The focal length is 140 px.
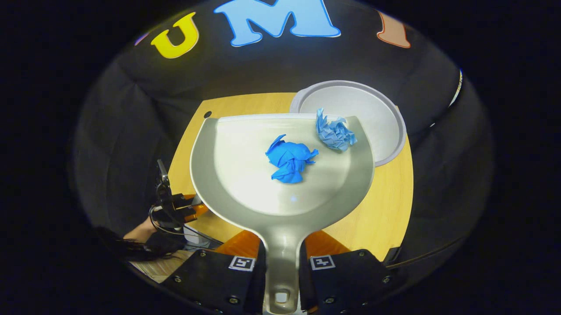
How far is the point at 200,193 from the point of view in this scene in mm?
112

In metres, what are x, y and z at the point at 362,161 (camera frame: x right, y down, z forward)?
(0.090, 0.000, 0.139)

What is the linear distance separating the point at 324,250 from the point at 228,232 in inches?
14.71

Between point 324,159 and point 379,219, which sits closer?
point 324,159

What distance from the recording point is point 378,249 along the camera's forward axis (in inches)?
9.26

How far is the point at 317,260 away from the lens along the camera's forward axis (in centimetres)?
6.2

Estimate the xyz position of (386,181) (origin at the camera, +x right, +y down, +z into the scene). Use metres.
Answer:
(0.292, 0.064, 0.306)

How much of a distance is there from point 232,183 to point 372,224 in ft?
1.157

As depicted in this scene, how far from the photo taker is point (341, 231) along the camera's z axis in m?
0.289

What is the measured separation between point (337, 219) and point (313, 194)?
47mm

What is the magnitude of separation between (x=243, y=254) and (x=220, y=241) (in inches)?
14.66

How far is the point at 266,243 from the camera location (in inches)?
3.56

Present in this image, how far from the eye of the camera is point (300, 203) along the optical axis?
0.471 ft

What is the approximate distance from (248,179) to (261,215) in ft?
0.161

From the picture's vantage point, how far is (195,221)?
375 millimetres

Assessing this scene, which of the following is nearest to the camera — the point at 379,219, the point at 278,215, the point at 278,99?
the point at 278,215

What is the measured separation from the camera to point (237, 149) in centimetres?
16.7

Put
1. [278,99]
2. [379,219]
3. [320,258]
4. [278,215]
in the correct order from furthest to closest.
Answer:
1. [278,99]
2. [379,219]
3. [278,215]
4. [320,258]

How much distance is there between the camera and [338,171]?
155 mm

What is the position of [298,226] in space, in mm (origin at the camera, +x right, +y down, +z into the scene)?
(15, 66, 112)

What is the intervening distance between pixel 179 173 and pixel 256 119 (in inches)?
19.22

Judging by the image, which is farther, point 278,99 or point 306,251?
point 278,99
